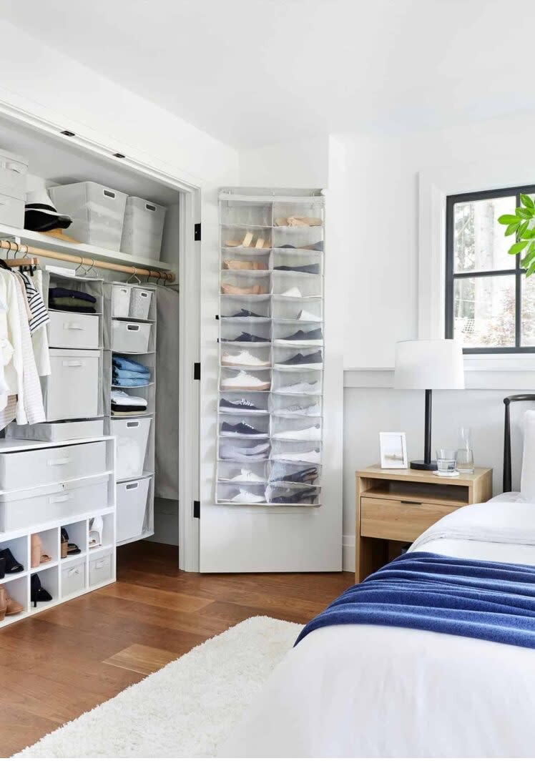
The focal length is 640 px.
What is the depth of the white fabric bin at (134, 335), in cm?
395.9
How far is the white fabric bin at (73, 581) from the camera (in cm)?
335.4
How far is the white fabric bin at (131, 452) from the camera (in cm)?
395.7
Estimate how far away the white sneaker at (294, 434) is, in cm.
372.3
